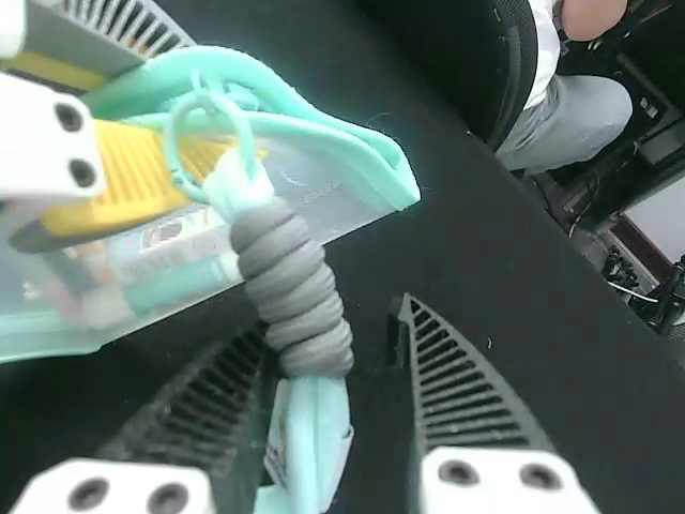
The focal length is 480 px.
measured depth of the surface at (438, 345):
11.6 cm
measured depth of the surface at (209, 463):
8.1 cm
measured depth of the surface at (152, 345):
29.6 cm
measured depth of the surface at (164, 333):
30.2 cm
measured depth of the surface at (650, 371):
44.5 cm
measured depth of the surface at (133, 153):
10.9 cm
